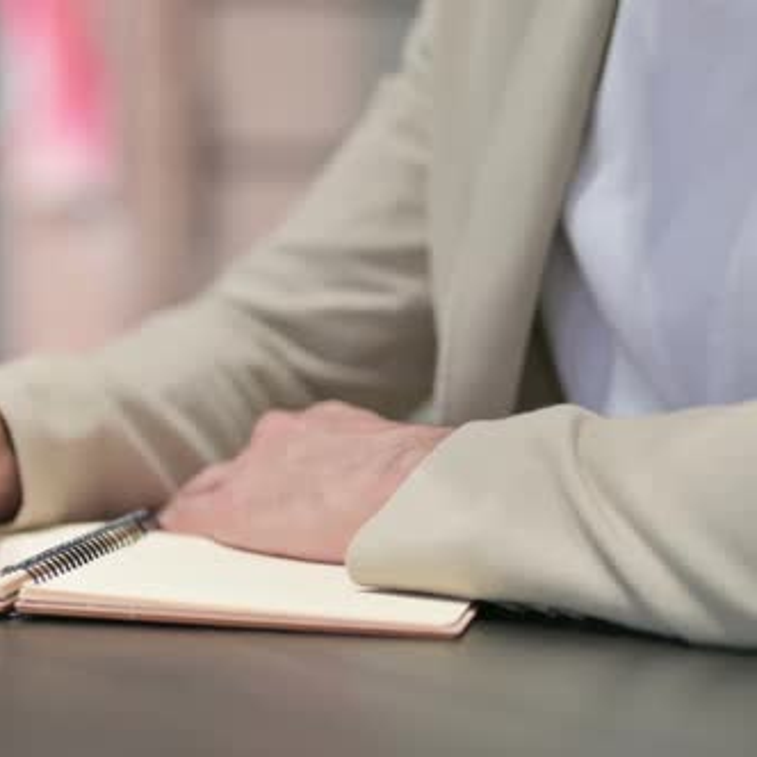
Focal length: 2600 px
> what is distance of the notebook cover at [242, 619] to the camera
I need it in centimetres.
It's roughly 86.6 centimetres from the lens.
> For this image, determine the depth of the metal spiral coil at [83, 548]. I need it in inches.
Somewhere near 38.7 inches.
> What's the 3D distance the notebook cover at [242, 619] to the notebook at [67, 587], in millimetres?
They're about 65 millimetres apart.
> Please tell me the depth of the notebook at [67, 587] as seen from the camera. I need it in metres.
About 0.892 metres from the camera.
